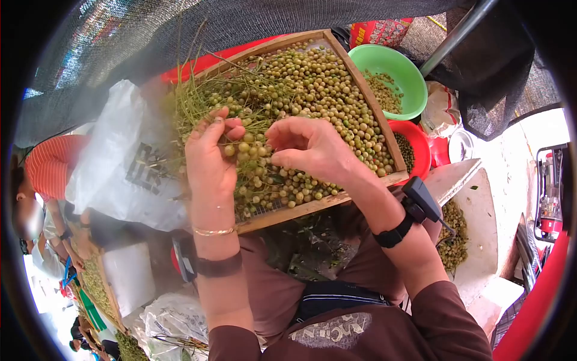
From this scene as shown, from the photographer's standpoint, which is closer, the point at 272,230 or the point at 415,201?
the point at 415,201

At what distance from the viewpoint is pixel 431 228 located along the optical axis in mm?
262

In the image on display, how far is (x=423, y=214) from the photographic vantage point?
207 millimetres

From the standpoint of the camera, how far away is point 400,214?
0.214 metres

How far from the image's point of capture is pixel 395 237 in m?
0.218

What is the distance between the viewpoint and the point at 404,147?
25.58 inches

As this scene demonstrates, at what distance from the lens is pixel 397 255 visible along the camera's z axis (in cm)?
22.1

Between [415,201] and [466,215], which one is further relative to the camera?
[466,215]

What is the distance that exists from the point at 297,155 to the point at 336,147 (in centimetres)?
4.4

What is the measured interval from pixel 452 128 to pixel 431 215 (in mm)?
601

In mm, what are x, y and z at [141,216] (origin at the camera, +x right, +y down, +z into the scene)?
(-437, 78, 395)

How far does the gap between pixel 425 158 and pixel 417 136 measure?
96mm

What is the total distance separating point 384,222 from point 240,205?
30.0cm

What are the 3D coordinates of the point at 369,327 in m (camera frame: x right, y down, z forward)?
(0.099, 0.181, 0.176)

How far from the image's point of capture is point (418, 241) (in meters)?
0.208

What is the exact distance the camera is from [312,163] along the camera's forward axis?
20.0 centimetres

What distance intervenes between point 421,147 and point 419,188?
21.16 inches

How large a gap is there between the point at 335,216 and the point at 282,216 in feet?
1.115

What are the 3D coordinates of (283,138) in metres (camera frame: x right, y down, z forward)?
(-0.013, -0.068, 0.237)

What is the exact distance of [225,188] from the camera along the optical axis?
20.7cm
